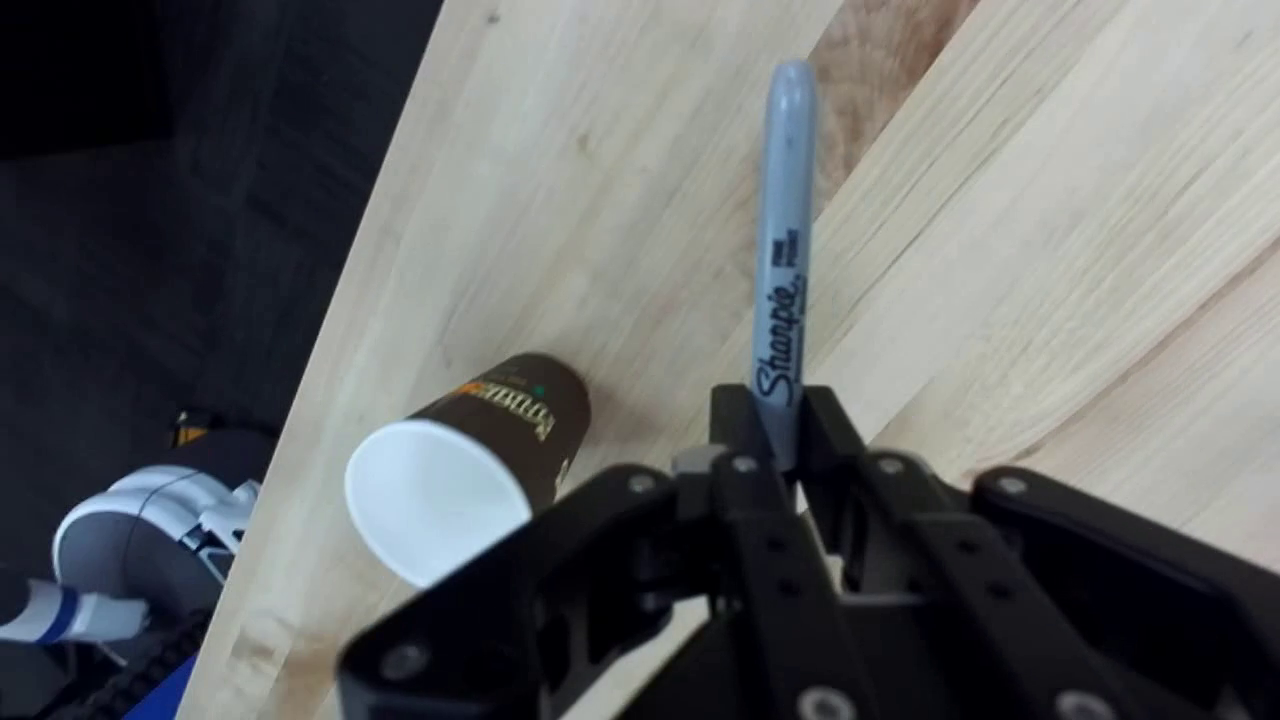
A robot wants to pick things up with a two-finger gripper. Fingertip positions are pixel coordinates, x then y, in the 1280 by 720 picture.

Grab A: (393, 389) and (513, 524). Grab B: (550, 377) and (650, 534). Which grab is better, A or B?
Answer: A

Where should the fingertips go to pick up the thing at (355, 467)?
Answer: [[396, 384], [511, 530]]

